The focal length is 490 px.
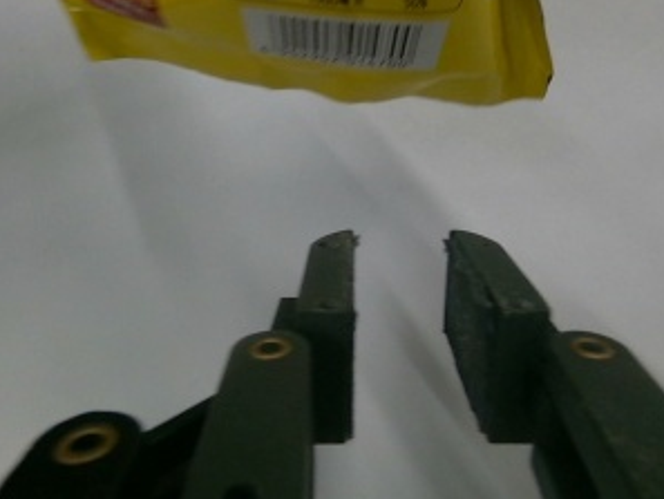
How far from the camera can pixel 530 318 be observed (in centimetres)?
7.2

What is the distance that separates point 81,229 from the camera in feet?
0.635

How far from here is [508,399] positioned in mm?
76

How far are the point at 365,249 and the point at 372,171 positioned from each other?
0.110 feet

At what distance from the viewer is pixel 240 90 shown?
0.219m

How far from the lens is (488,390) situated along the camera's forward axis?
0.250 feet

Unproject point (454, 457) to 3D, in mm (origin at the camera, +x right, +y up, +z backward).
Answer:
(30, -50, -115)

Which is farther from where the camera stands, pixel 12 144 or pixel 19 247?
pixel 12 144

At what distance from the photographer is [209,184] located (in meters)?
0.190

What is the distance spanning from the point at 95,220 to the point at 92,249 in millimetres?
14

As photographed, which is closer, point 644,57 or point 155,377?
point 155,377

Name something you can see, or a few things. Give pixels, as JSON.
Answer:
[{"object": "barcode", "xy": [343, 39]}]

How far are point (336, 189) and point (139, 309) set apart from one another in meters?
0.078

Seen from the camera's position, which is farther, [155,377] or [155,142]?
[155,142]

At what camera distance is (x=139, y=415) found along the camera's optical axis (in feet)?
0.466

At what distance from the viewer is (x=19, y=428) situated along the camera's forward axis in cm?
15.1

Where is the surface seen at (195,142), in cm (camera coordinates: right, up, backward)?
(-5.6, 4.5, -20.6)

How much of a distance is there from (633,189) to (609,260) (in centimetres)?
2.8
